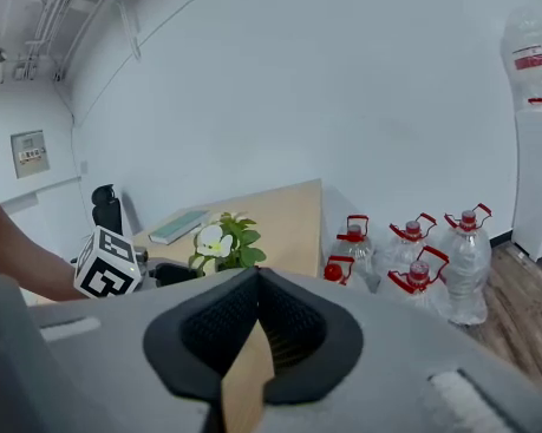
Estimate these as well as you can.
Q1. Camera-wise, point [353, 51] or point [124, 192], which is closer?
A1. point [353, 51]

Q2. What's the z-distance of point [370, 217] from the camera? I need it in mm.
A2. 891

Q3. How far from the camera would you say point [285, 177] is? I need it in mm.
A3. 931

Q4. I want to know how far point [208, 83] is from the camera. I need it in mm.
A4. 805

Q5. From point [353, 51], how far is point [285, 177]? I need it in mm.
A5. 713

